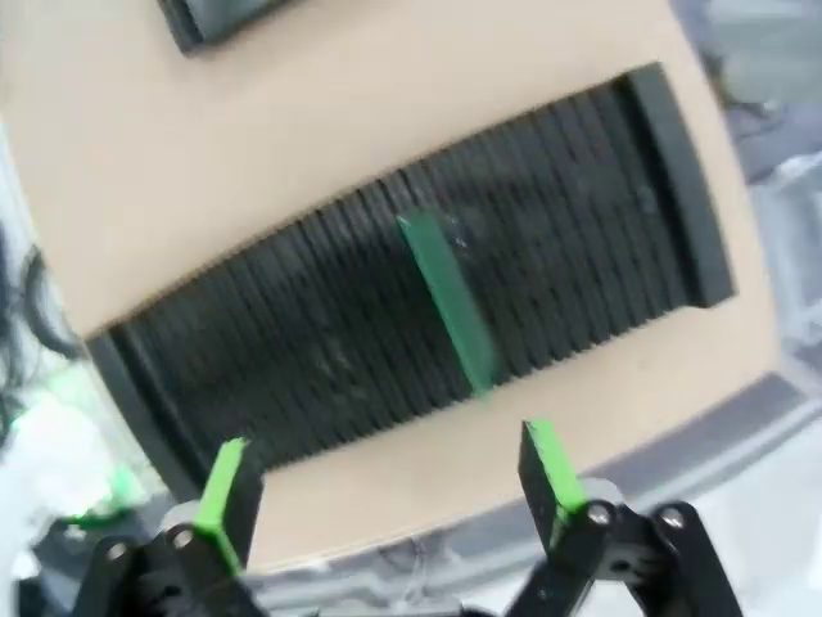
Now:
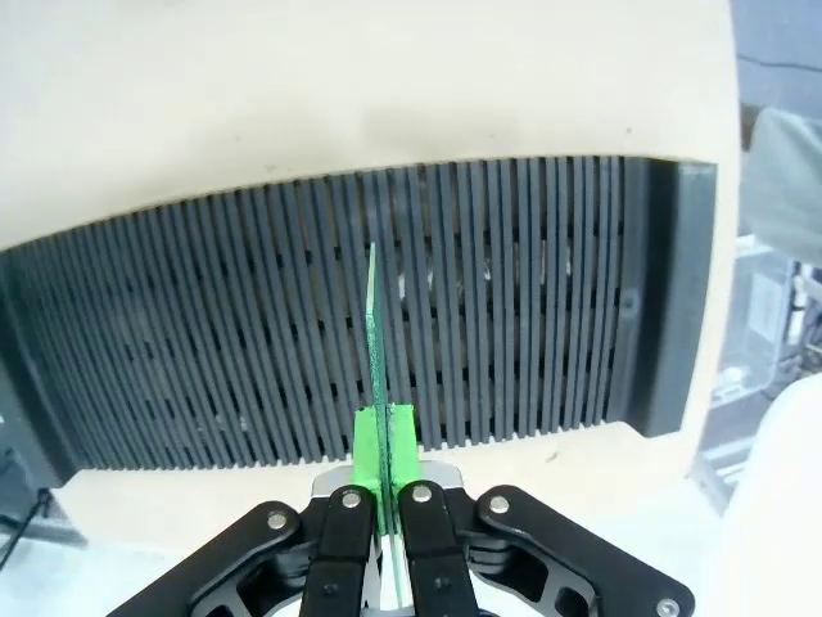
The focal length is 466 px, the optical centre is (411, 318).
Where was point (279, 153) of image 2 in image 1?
[340, 180]
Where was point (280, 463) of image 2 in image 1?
[411, 434]
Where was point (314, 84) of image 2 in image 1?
[347, 123]
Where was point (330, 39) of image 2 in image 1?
[347, 88]
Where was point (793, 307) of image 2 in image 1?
out of view
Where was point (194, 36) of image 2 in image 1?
[248, 117]
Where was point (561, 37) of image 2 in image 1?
[509, 25]
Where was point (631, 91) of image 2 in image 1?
[578, 42]
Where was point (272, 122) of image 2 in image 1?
[327, 160]
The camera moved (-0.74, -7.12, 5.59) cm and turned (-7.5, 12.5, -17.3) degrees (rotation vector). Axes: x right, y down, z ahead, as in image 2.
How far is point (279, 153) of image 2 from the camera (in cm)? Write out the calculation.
In image 1: (340, 180)
Lens distortion: too large to triangulate
Depth by eye ~ 24.0 cm
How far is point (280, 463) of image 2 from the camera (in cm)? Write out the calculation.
In image 1: (411, 434)
Lens distortion: too large to triangulate
Depth by eye ~ 30.5 cm
